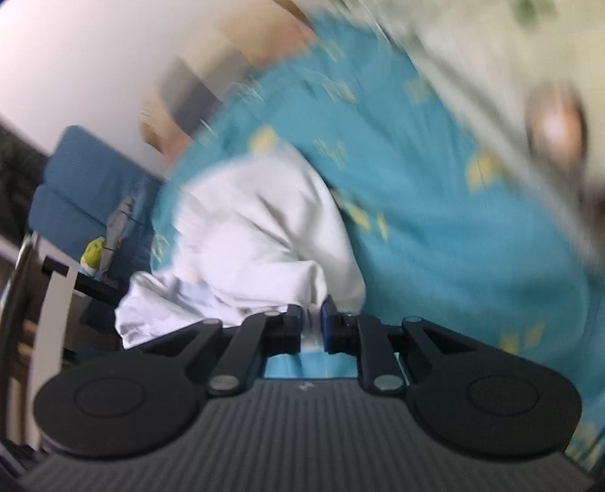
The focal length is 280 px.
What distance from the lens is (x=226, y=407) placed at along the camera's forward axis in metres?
0.048

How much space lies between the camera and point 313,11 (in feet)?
3.153

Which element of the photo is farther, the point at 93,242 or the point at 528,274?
the point at 93,242

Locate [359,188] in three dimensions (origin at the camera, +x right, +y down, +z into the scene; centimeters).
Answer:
(6.0, -5.7, 33.3)

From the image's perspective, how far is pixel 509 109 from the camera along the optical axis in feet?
0.500

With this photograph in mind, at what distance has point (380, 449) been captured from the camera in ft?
0.123

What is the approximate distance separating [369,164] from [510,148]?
0.183 meters

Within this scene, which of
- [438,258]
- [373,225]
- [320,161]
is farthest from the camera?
[320,161]

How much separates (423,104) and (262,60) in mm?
674

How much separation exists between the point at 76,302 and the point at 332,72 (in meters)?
1.590

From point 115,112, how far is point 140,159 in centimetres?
29.0

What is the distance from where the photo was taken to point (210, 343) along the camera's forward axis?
77 millimetres

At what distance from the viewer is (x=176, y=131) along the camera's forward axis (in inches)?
35.49

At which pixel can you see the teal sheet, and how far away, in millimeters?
[435, 227], 249 millimeters

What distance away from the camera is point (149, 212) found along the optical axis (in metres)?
0.987

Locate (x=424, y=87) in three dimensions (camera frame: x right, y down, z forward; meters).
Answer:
(0.174, -0.223, 0.358)

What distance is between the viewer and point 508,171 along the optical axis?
0.219 metres

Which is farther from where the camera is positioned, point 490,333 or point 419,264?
point 419,264
